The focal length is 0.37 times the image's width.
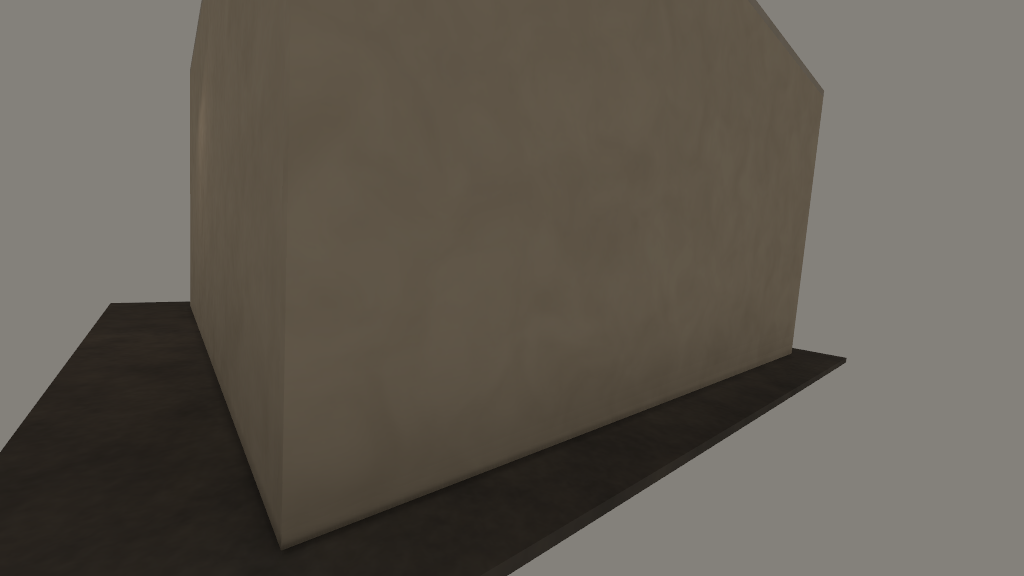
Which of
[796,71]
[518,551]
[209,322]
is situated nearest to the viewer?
[518,551]

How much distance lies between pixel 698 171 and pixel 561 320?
1.42m

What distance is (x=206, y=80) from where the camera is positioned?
110.89 inches

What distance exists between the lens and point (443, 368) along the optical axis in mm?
1365

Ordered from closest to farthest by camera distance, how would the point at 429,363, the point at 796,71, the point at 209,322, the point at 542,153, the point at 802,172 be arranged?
the point at 429,363 < the point at 542,153 < the point at 209,322 < the point at 796,71 < the point at 802,172

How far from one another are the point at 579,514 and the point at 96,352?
3.35 meters

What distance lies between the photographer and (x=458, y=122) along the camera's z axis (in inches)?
51.30

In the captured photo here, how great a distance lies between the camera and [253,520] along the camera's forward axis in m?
1.19

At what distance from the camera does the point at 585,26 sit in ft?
5.40

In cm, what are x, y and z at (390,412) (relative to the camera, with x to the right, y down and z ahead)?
(-38.1, 39.0, 125.3)

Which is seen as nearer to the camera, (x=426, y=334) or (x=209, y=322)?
(x=426, y=334)

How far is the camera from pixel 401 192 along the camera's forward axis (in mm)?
1201

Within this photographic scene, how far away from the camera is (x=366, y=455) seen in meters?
1.22

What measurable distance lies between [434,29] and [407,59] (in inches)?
5.66

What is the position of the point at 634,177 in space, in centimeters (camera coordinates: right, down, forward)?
(60.9, -55.0, 198.7)

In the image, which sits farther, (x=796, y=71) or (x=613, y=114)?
(x=796, y=71)

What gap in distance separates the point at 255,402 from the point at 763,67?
370.1 cm

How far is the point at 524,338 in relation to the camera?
160.3 cm

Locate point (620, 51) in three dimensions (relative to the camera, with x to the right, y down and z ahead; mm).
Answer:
(492, -1073, 1811)

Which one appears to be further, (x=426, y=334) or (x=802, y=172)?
(x=802, y=172)

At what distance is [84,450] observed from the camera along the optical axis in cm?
150.7

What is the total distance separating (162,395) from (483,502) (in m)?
1.86

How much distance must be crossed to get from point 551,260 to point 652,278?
0.82 metres
